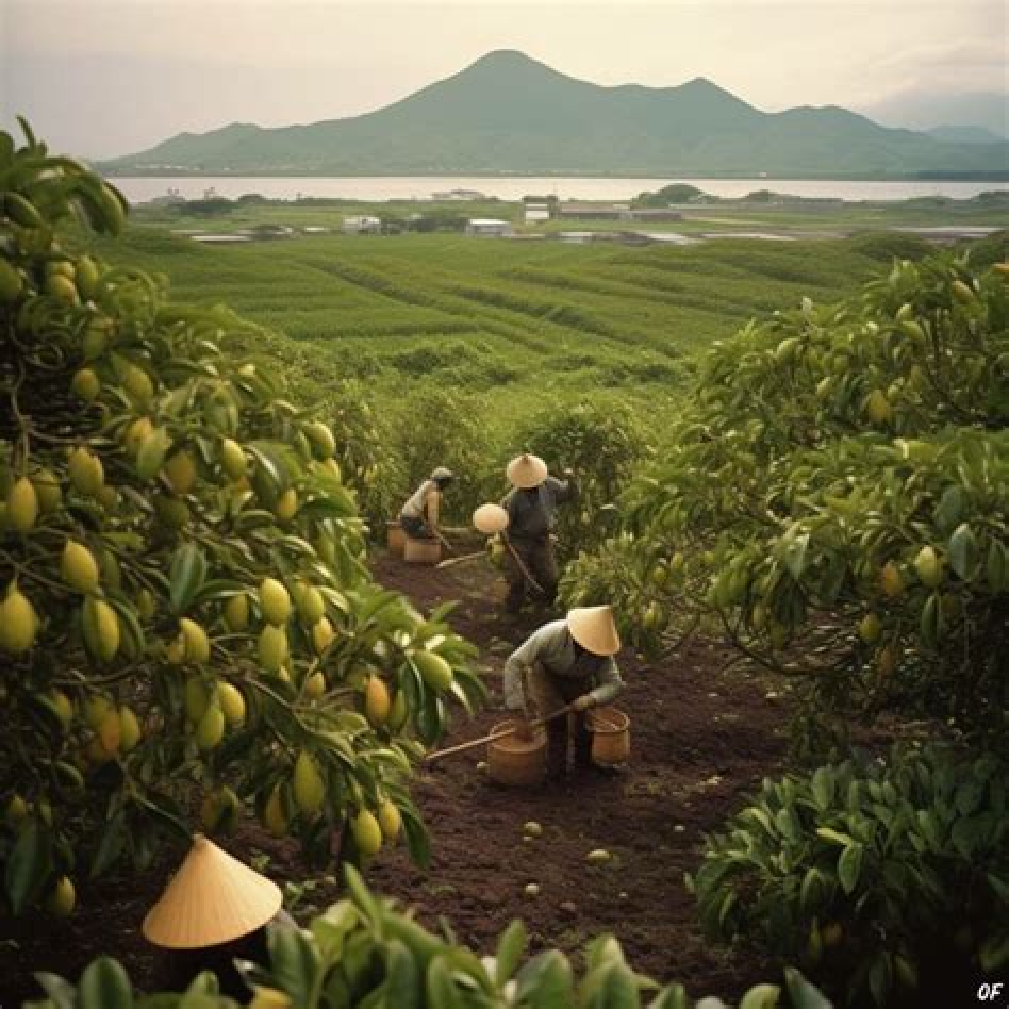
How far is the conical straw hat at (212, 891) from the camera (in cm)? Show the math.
Edges: (218, 845), (156, 947)
Real size ≈ 24.2 cm
Size in pixels = √((218 - 156)² + (947 - 845)²) = 119 px
Focal length ≈ 1070 px
Depth = focal length × real size / size in pixels = 1070 × 24.2 / 119 = 217.6 cm
